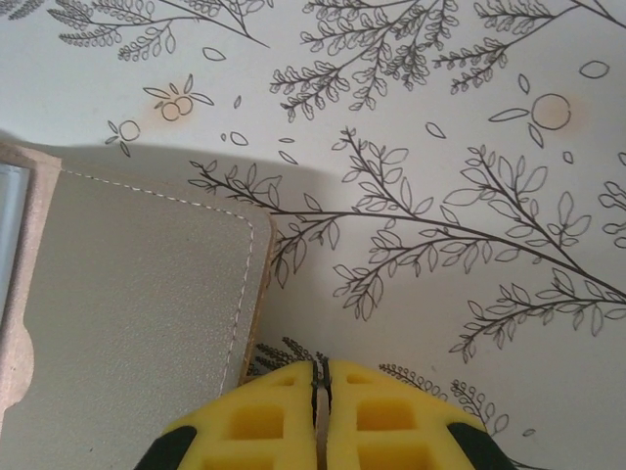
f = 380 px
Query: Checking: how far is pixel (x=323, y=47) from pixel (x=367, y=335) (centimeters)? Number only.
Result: 7.4
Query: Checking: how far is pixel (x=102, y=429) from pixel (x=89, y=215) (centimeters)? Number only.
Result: 5.1
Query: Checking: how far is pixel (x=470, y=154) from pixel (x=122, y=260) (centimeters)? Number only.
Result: 8.8
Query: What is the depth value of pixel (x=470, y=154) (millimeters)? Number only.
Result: 94
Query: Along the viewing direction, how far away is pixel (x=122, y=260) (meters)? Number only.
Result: 0.090
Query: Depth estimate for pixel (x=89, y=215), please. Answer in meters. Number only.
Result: 0.092
